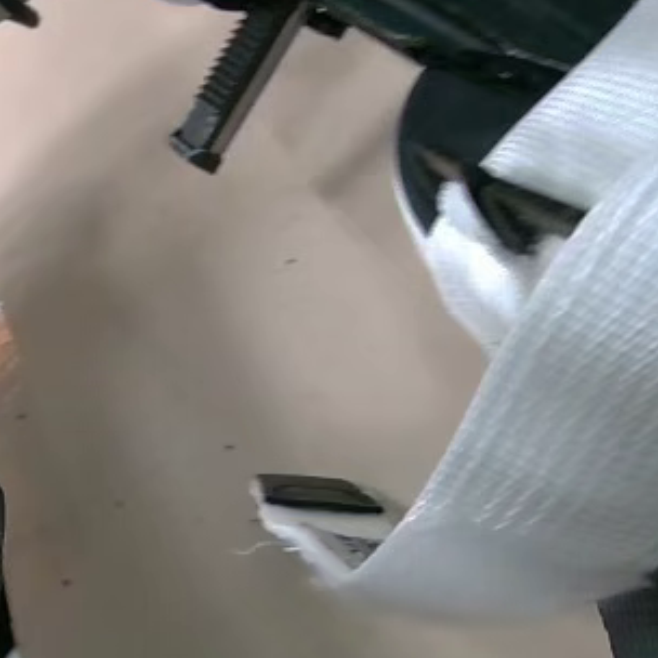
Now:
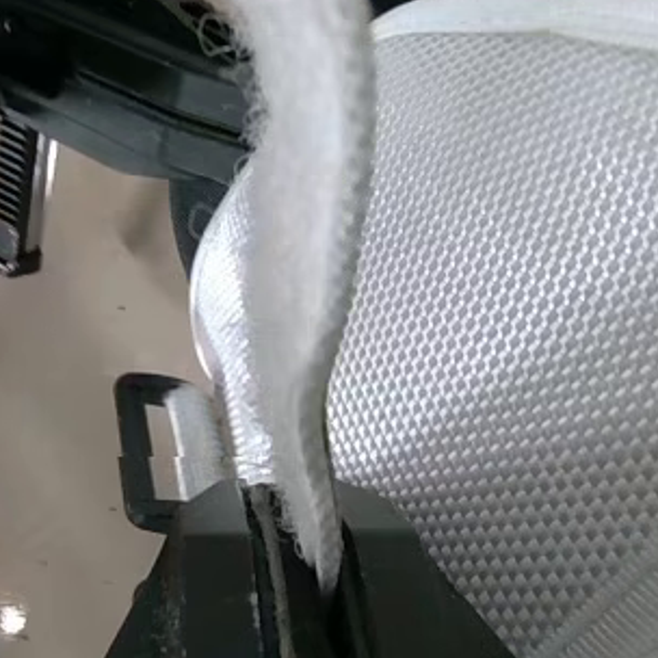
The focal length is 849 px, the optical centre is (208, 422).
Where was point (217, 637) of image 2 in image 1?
on the gripper
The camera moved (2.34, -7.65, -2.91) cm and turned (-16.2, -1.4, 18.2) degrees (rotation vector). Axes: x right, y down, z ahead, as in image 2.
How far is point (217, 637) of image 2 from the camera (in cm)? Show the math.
In image 1: it moves with the camera, so can't triangulate
Estimated depth ≈ 6.2 cm
